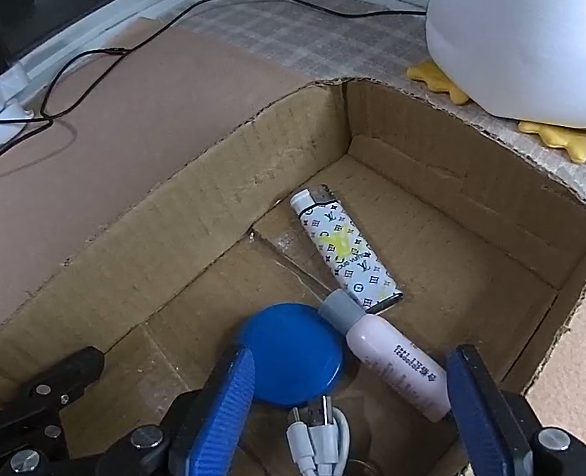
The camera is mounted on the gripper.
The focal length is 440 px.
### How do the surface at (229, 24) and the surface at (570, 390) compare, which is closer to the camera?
the surface at (570, 390)

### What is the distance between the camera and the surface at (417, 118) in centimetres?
about 21.4 cm

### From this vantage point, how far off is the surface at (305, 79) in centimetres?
about 33.5 cm

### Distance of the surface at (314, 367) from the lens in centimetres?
about 18.3 cm

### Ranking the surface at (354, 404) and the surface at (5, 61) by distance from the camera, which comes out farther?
the surface at (5, 61)

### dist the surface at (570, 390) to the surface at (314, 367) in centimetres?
about 12.5 cm

